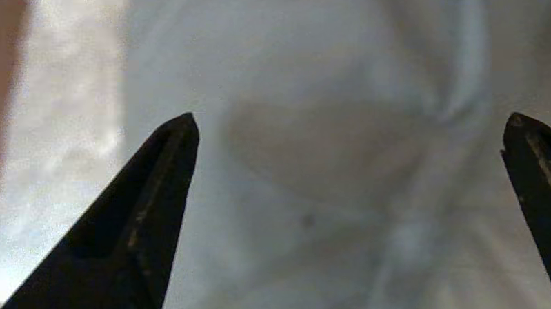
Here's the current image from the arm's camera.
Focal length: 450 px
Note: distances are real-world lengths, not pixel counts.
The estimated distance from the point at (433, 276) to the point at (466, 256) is 2.4 centimetres.
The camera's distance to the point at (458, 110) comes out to 25.9 centimetres.
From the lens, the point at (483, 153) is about 24.1 centimetres away.
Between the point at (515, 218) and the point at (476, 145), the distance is 4.7 centimetres.
